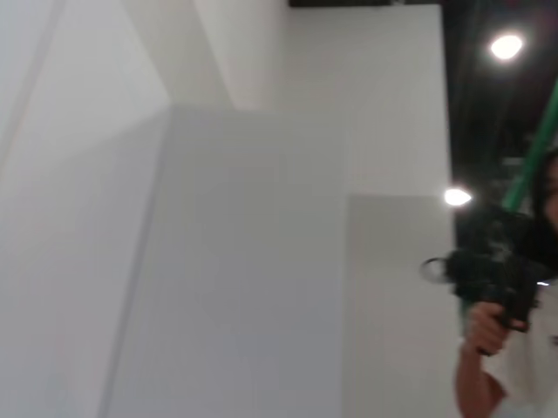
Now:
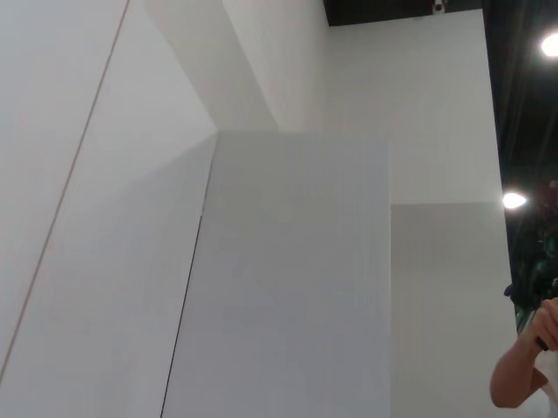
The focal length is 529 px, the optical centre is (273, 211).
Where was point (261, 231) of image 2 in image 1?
[211, 211]
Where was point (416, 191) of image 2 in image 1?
[367, 181]
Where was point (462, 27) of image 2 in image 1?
[420, 22]
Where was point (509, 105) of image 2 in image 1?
[459, 104]
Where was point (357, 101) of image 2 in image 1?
[314, 88]
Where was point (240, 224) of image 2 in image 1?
[189, 203]
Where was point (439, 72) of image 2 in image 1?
[396, 65]
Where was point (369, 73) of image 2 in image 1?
[327, 61]
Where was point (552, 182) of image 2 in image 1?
[494, 181]
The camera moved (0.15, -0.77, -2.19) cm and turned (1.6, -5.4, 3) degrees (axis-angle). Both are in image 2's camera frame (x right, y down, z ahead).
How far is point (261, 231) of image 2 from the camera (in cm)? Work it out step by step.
Same point in image 1: (211, 211)
Lens distortion: small
Without the rotation = (211, 211) rotated by (-1.6, 5.4, -3) degrees = (262, 228)
Shift in y = 228 − 231 = -3 px, too small to triangulate
Depth ≈ 108.5 cm
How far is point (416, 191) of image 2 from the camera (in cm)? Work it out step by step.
Same point in image 1: (367, 181)
Lens distortion: small
Without the rotation = (367, 181) rotated by (-1.6, 5.4, -3) degrees = (418, 189)
Shift in x = 418 − 416 = 2 px, too small to triangulate
Depth ≈ 213.1 cm
